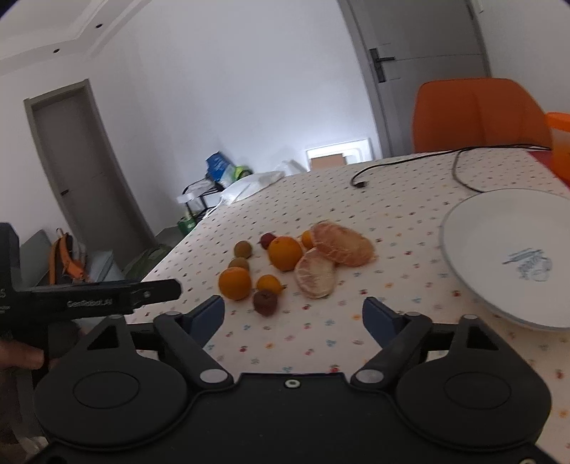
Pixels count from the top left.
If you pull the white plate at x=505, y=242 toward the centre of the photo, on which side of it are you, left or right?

left

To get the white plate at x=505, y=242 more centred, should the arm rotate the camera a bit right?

yes

